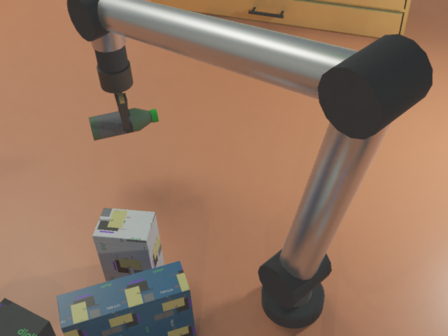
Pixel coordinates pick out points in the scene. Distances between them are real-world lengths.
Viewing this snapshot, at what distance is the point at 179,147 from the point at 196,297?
1.428 ft

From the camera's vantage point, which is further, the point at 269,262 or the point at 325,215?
the point at 269,262

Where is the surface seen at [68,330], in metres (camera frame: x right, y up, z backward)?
(-0.232, -0.242, -0.846)

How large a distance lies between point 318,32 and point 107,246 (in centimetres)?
106.3

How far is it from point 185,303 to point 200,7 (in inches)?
47.32

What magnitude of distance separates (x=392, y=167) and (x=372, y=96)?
76.6 centimetres

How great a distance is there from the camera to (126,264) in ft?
3.403

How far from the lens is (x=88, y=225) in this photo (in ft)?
3.995

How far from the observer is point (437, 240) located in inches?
45.44

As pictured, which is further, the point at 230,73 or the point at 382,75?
the point at 230,73

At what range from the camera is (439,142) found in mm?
1371

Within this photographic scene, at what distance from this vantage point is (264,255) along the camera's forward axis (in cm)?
114.1

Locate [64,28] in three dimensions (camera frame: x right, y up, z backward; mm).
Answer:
(-517, 451, -1836)

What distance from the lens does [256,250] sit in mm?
1151

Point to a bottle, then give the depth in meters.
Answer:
[115,122], 1.205 meters

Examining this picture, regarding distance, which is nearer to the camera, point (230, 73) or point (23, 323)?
point (23, 323)

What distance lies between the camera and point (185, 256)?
114.7cm

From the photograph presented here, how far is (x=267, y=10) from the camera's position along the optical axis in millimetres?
1774
